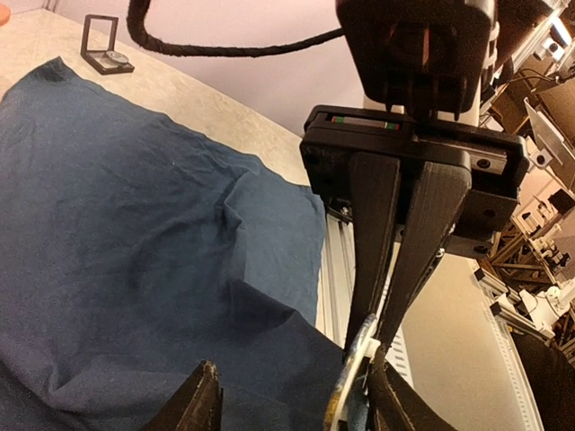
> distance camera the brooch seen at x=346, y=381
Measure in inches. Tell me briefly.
Around 3.1in.
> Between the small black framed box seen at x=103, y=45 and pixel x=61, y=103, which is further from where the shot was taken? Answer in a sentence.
The farther one is the small black framed box seen at x=103, y=45.
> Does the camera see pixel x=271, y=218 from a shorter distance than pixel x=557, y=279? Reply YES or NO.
YES
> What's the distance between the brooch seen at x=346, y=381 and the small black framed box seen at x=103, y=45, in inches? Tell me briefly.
Just about 24.3in.
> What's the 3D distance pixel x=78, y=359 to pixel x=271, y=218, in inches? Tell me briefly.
Around 10.7in, point to point.
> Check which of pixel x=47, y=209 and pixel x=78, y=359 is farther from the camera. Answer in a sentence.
Pixel x=47, y=209 is deeper.
